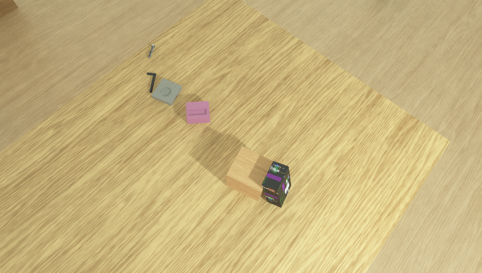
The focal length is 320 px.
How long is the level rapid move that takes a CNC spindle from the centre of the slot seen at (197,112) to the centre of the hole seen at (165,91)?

13.3 cm

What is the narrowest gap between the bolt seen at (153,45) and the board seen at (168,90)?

10.1 cm

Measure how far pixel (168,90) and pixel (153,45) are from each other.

18.7 cm

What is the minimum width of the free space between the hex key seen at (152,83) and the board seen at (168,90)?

1.0 cm

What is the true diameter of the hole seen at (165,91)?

3.4 cm

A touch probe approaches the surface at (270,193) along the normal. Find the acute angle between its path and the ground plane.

0°

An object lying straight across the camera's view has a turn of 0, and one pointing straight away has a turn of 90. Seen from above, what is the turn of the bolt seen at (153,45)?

81°

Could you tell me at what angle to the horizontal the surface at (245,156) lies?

0°

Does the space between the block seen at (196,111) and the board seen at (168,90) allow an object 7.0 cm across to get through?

no

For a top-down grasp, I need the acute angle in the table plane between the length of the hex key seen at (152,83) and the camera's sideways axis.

86°

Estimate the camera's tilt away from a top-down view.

26°

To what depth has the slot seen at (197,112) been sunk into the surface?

0.6 cm

